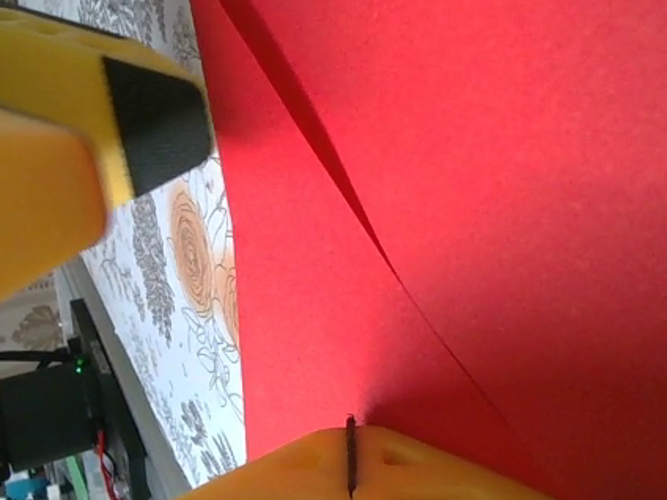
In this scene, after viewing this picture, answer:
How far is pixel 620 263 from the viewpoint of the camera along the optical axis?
63mm

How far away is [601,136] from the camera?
6.4 cm

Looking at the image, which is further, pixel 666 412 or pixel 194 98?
pixel 194 98

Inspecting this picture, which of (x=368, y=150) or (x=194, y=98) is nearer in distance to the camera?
(x=368, y=150)

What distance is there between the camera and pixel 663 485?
0.06 meters

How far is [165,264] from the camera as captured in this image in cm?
22.2

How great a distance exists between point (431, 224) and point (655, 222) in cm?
3.3

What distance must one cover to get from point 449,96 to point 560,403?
0.04 meters

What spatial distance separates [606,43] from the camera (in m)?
0.06

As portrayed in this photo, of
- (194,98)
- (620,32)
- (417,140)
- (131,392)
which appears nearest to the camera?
(620,32)

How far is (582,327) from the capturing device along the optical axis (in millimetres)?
68

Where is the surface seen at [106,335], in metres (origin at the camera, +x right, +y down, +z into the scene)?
(-0.150, 0.056, 0.409)

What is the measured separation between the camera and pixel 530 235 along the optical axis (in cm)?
7.3

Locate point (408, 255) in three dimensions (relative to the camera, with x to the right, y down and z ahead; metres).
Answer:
(0.011, 0.001, 0.093)

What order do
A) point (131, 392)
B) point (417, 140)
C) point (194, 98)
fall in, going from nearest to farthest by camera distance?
point (417, 140), point (194, 98), point (131, 392)

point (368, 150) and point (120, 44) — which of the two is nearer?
point (368, 150)

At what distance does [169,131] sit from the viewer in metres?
0.12

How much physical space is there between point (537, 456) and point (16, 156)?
7.2 centimetres

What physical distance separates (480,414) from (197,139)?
0.246ft

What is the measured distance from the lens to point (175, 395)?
0.25 m

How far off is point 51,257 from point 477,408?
5.9cm

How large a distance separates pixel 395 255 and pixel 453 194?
1.6 centimetres

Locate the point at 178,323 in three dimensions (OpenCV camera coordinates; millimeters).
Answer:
(-55, 26, 220)
